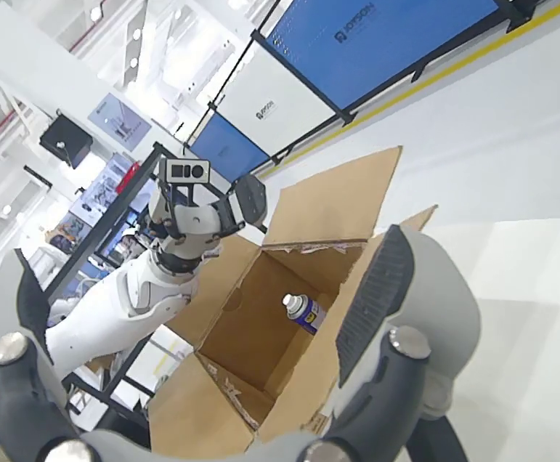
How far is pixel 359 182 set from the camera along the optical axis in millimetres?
459

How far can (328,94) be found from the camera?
3283 millimetres

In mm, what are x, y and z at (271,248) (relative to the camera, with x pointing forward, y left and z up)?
(638, 16, -36)

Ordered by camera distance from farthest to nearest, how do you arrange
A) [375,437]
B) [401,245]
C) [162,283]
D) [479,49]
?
[479,49]
[162,283]
[401,245]
[375,437]

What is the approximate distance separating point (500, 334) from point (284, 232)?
0.31 meters

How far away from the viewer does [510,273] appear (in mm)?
435

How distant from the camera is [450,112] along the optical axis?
2026 mm

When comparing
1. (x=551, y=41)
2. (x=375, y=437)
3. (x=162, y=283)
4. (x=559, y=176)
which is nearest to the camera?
(x=375, y=437)

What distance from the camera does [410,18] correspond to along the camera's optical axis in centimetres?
233.5

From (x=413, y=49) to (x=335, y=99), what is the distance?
89.9 cm

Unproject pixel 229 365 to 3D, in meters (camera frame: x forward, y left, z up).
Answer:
(0.625, 0.088, -0.241)

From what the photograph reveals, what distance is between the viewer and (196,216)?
403 millimetres

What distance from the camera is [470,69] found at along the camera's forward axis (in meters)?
2.16

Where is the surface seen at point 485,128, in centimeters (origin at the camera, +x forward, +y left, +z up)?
(171.1, -93.9, 46.3)

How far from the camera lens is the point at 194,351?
1.951ft

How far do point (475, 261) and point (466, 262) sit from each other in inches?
0.43

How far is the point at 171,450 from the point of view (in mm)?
420

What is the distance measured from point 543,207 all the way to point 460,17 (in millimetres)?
1576

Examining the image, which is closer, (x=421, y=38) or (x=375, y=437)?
(x=375, y=437)

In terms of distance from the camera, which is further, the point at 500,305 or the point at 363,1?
the point at 363,1

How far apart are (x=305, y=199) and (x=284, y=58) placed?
290.1 cm

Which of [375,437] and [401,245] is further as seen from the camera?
[401,245]
